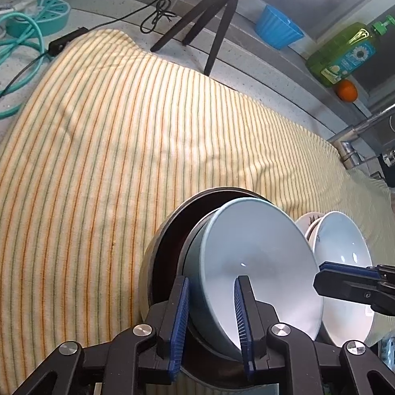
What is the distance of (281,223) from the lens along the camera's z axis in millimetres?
173

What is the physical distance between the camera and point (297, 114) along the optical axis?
54.3 cm

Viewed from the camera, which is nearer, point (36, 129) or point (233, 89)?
point (36, 129)

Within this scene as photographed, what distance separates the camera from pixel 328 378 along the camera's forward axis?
0.053 m

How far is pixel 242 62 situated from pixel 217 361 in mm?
525

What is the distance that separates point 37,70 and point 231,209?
0.298 meters

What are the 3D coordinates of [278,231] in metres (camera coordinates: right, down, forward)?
(0.059, 0.025, 0.173)

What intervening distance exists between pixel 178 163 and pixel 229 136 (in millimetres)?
99

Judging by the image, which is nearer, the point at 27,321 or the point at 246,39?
the point at 27,321

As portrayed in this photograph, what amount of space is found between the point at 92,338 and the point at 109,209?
0.105 meters

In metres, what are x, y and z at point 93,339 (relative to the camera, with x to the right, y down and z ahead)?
(-0.080, 0.103, 0.150)

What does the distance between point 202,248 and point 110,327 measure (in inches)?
4.28

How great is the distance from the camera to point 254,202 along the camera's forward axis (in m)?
0.157

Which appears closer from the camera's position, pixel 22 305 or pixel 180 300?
pixel 180 300

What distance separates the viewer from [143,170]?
0.763 feet

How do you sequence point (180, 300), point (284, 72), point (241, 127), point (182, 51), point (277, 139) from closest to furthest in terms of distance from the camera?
point (180, 300), point (241, 127), point (277, 139), point (182, 51), point (284, 72)

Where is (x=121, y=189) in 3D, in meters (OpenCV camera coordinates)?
(-0.068, -0.007, 0.212)

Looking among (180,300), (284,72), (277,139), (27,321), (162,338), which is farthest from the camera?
(284,72)

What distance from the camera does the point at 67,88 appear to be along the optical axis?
0.725 ft

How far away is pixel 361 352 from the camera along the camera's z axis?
0.173 ft

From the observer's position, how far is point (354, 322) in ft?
0.789

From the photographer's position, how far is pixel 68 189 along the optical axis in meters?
0.187

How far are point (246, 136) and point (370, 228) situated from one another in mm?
371
